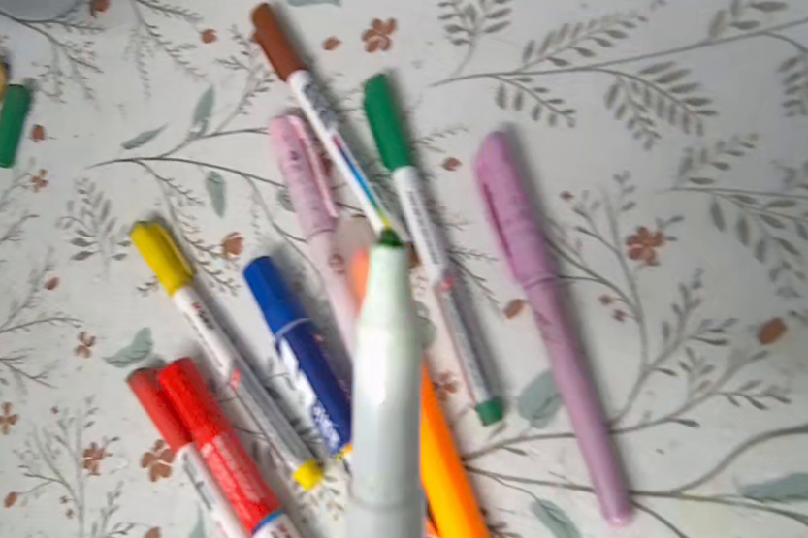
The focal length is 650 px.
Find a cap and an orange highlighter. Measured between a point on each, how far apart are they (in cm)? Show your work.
Cap: at (153, 240), depth ~ 29.8 cm
Orange highlighter: at (457, 519), depth ~ 22.3 cm
Offset in the image plane ~ 16.0 cm
Depth offset = 29.8 - 22.3 = 7.5 cm
Total distance = sqrt(offset in the image plane**2 + depth offset**2) = sqrt(16.0**2 + 7.5**2) = 17.7 cm
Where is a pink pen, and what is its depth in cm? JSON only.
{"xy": [496, 172], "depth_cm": 24.7}
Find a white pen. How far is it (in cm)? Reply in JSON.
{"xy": [386, 397], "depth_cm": 8.4}
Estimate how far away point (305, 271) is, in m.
0.279
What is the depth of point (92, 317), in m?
0.314
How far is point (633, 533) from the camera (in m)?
0.216
